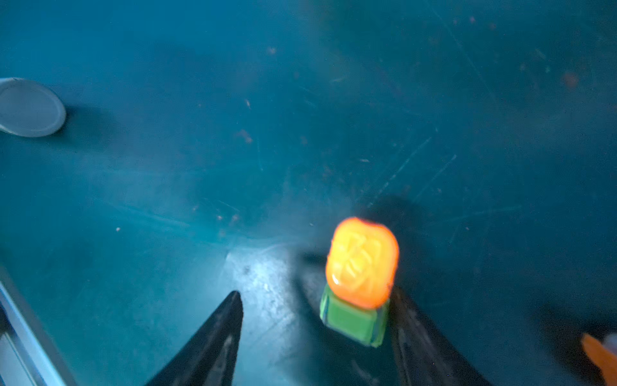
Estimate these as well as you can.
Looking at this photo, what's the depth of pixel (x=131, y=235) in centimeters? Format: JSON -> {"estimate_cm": 16.4}
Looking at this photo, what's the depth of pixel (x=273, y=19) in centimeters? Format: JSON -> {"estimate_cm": 16.5}
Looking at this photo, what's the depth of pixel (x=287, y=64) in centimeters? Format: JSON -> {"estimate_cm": 15.3}
